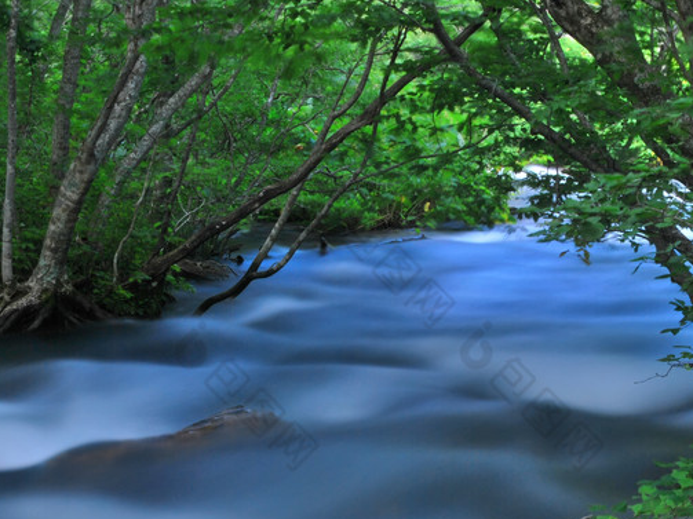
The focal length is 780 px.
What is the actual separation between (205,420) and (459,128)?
9.21 ft

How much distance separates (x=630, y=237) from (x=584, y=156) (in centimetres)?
115

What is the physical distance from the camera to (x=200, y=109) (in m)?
7.63

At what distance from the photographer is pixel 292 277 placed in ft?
32.7

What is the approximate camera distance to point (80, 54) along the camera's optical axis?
7.92 m

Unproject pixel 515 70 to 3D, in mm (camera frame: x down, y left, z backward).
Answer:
(-1236, -1109, -5046)

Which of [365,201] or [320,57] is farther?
[365,201]

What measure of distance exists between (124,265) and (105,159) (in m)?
1.23

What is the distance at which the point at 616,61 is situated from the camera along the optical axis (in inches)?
173

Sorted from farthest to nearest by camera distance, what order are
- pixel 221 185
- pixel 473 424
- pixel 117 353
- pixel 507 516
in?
1. pixel 221 185
2. pixel 117 353
3. pixel 473 424
4. pixel 507 516

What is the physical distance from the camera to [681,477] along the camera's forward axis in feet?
11.2

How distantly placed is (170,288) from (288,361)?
2.26 meters

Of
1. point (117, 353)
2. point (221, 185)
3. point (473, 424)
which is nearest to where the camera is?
point (473, 424)

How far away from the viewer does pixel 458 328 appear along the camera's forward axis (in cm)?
819

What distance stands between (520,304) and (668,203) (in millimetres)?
5751

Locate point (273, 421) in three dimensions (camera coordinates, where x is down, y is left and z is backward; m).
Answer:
(1.22, 0.54, -5.89)

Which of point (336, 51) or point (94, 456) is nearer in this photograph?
point (94, 456)

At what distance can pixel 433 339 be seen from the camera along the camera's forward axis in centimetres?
786

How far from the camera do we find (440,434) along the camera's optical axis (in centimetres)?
569

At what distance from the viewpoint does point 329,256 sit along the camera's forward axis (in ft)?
35.8

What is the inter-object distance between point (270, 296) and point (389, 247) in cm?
267

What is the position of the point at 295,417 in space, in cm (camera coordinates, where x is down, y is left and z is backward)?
(122, 39, -605)

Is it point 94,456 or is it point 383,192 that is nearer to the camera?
point 94,456
